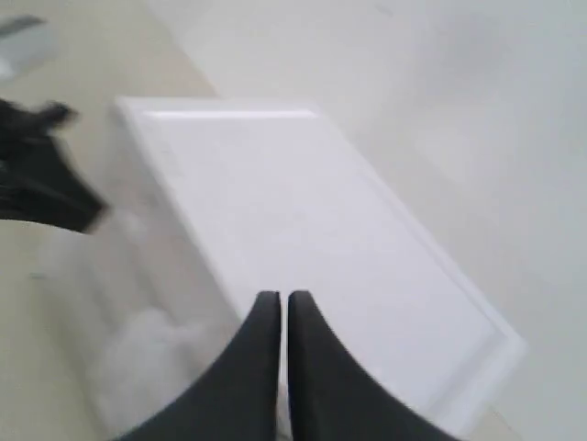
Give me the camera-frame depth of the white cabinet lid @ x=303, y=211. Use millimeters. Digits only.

394

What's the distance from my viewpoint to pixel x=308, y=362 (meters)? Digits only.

0.082

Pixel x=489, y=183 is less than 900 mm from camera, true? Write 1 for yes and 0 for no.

1

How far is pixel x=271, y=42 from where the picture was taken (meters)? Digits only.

0.743

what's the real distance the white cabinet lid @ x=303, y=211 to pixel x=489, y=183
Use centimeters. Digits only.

32.3

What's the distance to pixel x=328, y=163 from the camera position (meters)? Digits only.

0.475

